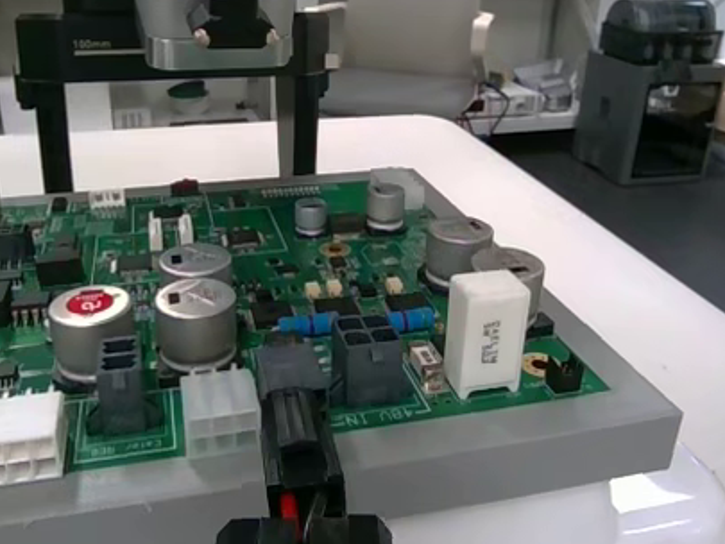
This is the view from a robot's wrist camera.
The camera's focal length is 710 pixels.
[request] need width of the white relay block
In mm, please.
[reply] 16 mm
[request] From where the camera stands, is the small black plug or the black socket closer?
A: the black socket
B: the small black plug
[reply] B
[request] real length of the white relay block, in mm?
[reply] 25 mm
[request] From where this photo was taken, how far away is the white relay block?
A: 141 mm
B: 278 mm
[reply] A
